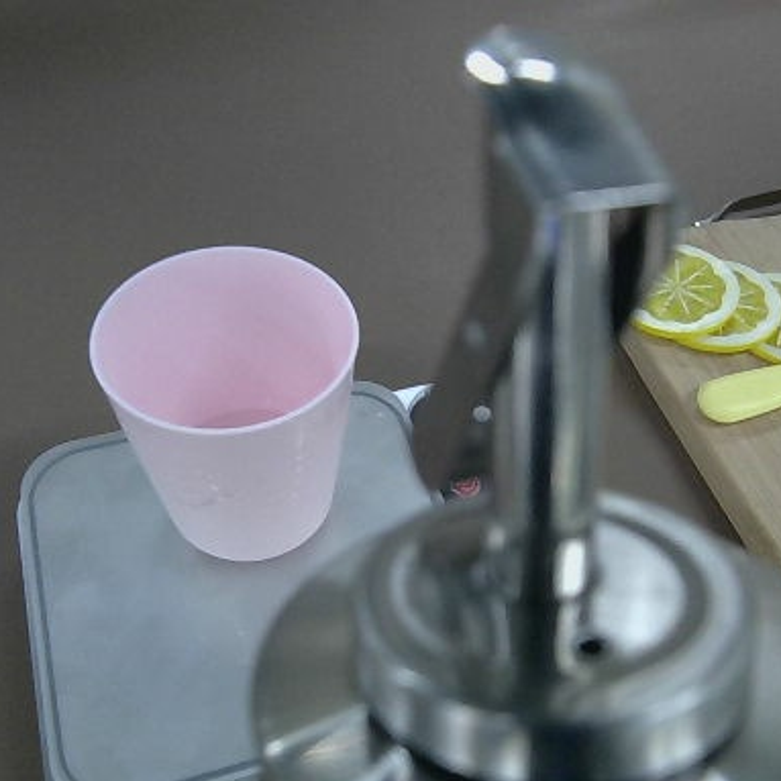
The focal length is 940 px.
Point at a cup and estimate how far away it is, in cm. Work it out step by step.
Pixel: (221, 351)
Edges: (179, 255), (319, 527)
Apparent span = √((319 - 179)² + (527 - 255)²) = 306 px
True span ≈ 9.8 cm
Depth = focal length · true span / apparent span = 940 · 9.8 / 306 = 30.1 cm
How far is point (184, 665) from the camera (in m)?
0.30
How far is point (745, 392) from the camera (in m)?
0.40
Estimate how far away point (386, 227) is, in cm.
48.2
